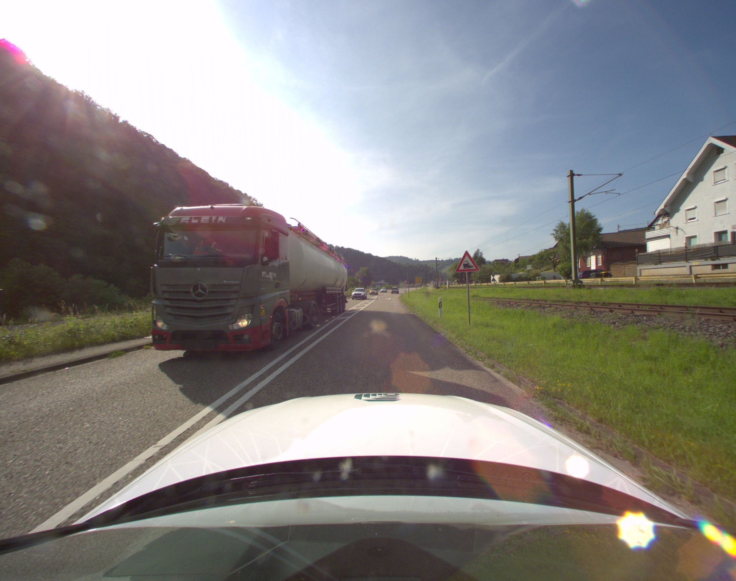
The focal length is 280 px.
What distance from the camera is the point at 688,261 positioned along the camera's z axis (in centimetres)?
2364

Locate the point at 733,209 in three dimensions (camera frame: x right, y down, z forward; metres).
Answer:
(30.05, -6.57, 22.99)

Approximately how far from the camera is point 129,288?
7750cm

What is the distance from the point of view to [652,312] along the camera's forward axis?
7.10 meters

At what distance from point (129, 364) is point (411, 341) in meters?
6.54

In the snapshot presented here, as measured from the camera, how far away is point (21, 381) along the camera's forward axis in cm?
457

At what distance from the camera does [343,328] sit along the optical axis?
10627 millimetres

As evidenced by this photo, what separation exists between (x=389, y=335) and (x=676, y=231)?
1410 inches

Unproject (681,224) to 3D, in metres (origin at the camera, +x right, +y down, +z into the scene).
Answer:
(30.28, -6.23, 27.09)

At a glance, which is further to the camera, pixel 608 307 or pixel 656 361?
pixel 608 307

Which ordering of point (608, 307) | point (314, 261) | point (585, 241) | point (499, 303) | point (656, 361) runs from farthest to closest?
point (585, 241) → point (499, 303) → point (314, 261) → point (608, 307) → point (656, 361)

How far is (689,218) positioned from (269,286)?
3886cm

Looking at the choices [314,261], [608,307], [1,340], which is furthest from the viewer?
[314,261]

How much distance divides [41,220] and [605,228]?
120m

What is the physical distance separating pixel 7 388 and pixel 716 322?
12508 mm

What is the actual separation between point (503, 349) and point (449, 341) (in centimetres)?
200

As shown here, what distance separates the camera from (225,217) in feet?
23.1

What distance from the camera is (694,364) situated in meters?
4.22

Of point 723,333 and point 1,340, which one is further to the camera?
point 1,340

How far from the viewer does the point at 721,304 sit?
7.50 m

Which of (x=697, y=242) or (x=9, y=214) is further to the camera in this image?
(x=9, y=214)

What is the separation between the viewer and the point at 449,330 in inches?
362

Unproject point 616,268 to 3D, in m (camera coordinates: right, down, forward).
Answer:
(27.53, -2.29, 31.23)
